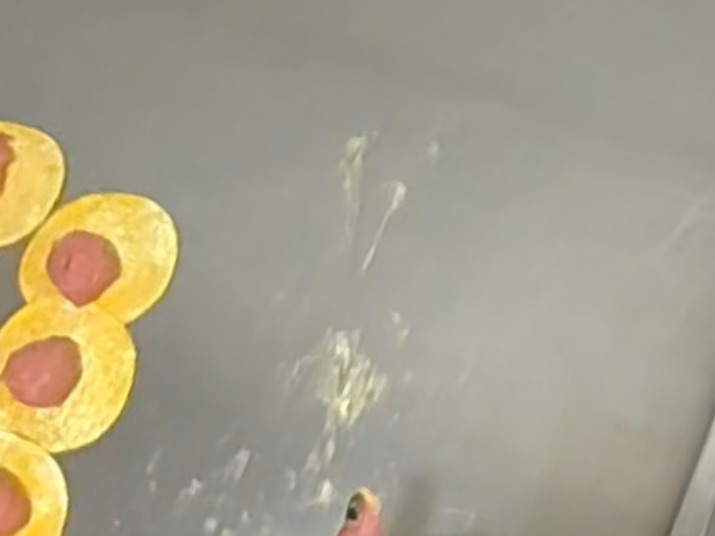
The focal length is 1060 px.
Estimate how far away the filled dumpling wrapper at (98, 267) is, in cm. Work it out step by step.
Edge pixels: (21, 258), (178, 258)
Actual size ≈ 8.6 cm
Size in the image = 178 - 21 = 157 px
Distance from the camera = focal length × actual size / size in the image = 1060 × 8.6 / 157 = 58.1 cm
